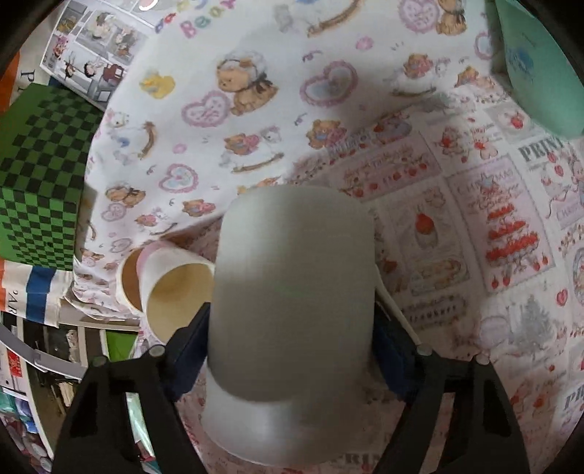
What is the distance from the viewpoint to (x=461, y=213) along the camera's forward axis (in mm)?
98

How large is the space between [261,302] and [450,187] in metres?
0.121

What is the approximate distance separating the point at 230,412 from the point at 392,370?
6.3cm

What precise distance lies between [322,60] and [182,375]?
0.155 meters

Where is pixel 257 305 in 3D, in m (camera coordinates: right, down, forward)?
(-0.011, 0.019, 0.071)

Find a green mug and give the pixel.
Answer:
(540, 62)

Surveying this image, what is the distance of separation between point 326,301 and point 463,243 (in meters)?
0.088

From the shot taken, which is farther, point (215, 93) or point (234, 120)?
point (234, 120)

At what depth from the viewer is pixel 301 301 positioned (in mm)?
70

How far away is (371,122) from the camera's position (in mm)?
139

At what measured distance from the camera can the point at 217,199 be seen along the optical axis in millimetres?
194

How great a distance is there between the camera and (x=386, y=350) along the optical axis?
76 millimetres

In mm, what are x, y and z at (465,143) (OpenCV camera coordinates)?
(112, -65, 98)

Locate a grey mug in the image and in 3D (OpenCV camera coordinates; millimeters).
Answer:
(292, 292), at (1, 15, 71)

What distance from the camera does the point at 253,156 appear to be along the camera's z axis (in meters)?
0.154

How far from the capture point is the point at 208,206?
20.1 cm

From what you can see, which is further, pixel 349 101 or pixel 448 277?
pixel 349 101

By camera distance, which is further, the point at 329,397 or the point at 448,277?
the point at 448,277

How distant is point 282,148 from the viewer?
0.152 meters
